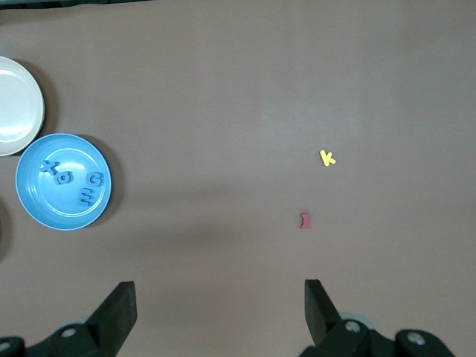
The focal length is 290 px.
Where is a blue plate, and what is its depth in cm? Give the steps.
Position in the image: (63, 175)
Endpoints: (15, 182), (111, 182)
Span in pixels = 111 - 15 = 96 px
Actual span ≈ 19.9 cm
Depth = focal length × actual span / span in pixels = 290 × 19.9 / 96 = 60.1 cm
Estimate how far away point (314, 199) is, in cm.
58.9
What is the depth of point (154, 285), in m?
0.616
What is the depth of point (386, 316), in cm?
60.4
